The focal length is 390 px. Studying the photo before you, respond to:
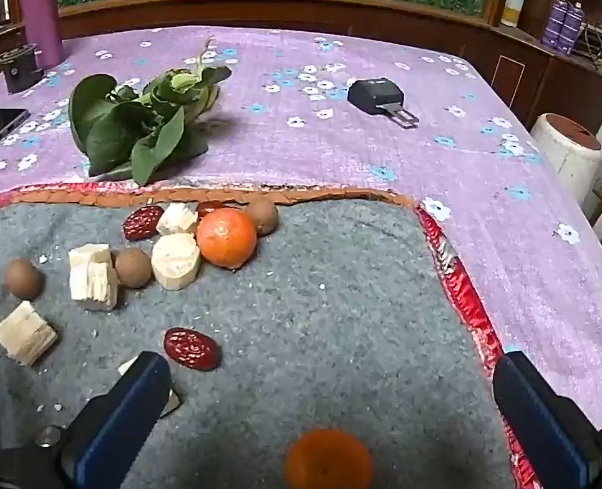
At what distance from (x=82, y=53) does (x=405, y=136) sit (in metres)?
0.571

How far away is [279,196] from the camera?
25.9 cm

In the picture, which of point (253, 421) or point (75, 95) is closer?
point (253, 421)

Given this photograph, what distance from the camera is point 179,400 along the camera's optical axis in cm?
16.6

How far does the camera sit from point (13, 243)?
220mm

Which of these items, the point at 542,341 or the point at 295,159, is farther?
the point at 295,159

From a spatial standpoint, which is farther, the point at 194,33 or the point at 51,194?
the point at 194,33

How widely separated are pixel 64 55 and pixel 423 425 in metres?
0.730

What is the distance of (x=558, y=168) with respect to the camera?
1025 mm

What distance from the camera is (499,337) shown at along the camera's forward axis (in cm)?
20.0

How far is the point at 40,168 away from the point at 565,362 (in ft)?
1.464

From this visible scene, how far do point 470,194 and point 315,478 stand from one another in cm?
25.9

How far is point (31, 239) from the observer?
0.224 m

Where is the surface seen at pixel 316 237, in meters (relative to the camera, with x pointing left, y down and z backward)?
(-0.010, -0.005, -0.245)

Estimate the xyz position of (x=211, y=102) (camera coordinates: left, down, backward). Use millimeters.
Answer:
(96, -149, -378)

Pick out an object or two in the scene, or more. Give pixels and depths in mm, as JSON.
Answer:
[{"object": "black clip", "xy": [378, 94], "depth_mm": 376}, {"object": "red date", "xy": [191, 348], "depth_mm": 170}, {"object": "grey felt mat", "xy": [335, 324], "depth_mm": 201}]

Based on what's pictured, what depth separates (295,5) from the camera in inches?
42.83

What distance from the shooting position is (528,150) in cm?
35.1
